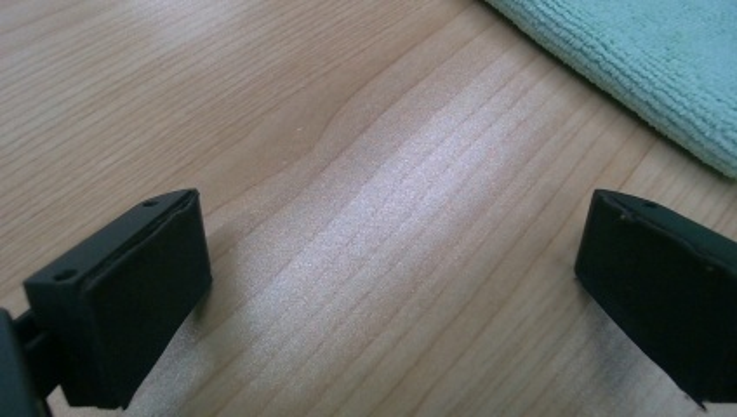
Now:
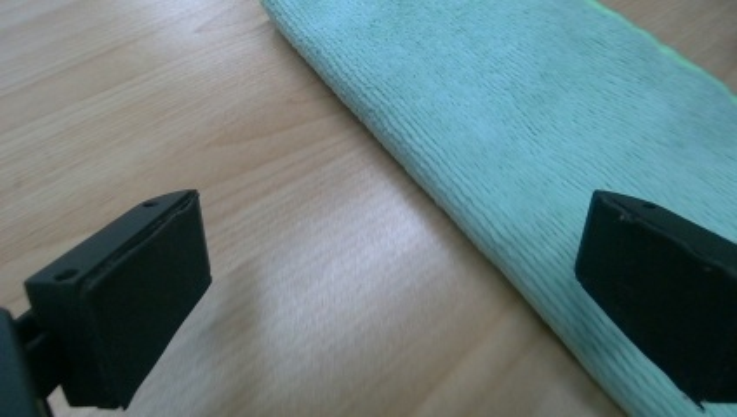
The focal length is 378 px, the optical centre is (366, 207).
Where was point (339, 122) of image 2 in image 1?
out of view
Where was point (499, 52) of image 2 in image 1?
out of view
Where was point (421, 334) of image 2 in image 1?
[390, 26]
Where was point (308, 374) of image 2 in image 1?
[297, 51]
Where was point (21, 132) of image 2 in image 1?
out of view
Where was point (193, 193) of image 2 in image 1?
on the gripper
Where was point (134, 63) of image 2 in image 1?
out of view
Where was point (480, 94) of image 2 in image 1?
out of view
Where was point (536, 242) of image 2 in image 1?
out of view
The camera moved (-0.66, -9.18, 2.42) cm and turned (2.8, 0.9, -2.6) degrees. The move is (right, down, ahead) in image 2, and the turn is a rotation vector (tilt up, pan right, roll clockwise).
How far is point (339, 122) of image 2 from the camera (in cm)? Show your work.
Match in image 1: out of view, so can't triangulate
Depth by eye ~ 13.9 cm
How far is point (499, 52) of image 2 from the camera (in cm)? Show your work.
Match in image 1: out of view, so can't triangulate
Depth by eye ~ 13.9 cm
